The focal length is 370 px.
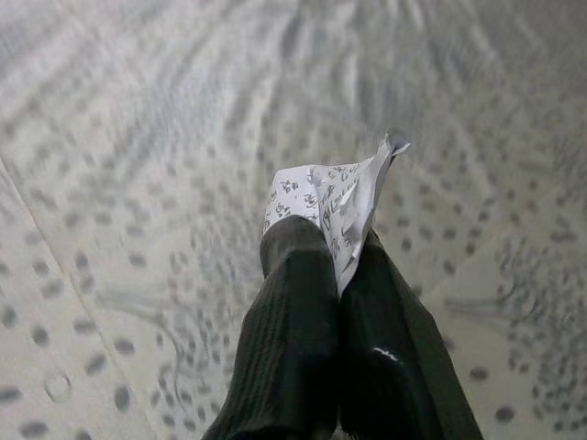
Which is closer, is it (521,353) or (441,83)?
(521,353)

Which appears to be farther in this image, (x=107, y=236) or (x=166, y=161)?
(x=166, y=161)

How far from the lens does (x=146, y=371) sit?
14.6 cm

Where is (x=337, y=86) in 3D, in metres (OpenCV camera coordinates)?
(0.036, -0.107, 0.306)

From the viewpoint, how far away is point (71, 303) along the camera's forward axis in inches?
6.31

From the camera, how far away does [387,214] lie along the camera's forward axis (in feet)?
0.720

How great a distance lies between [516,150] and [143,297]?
27.8 centimetres

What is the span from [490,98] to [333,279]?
33.6 cm

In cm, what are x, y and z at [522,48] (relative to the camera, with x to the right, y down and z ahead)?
(26.1, -19.2, 42.3)

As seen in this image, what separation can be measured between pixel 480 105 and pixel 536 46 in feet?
0.633

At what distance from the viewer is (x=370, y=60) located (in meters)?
0.345

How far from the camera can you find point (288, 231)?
8.7 centimetres

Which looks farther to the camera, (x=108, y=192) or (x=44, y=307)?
(x=108, y=192)

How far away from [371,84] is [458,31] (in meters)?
0.192

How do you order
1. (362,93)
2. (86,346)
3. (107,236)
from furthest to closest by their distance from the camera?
(362,93)
(107,236)
(86,346)

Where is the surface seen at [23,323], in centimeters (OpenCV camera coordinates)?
(-11.0, 4.3, 15.3)

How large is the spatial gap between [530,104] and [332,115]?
19.6 cm

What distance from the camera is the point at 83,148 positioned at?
0.221m

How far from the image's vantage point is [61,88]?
0.255 m

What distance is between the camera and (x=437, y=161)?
26.0 centimetres

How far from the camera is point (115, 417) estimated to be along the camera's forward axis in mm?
135

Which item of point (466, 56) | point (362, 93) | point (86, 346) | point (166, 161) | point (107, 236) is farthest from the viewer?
point (466, 56)

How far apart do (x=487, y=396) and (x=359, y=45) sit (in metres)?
0.316
